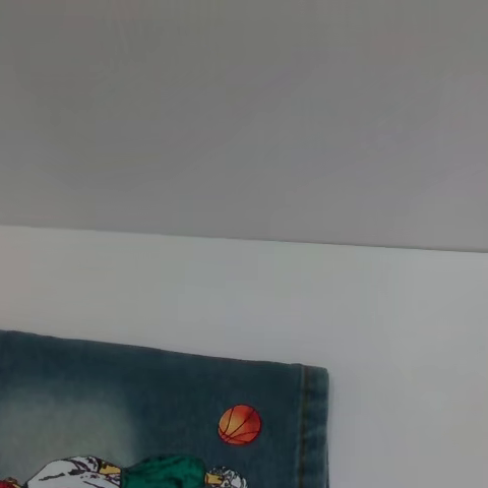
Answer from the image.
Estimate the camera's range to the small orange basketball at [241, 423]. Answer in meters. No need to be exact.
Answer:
0.38 meters
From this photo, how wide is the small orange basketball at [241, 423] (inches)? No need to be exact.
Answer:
1 inch
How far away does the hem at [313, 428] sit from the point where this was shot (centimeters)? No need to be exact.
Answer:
38 centimeters
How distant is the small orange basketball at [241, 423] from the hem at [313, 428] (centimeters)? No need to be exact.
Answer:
4 centimeters
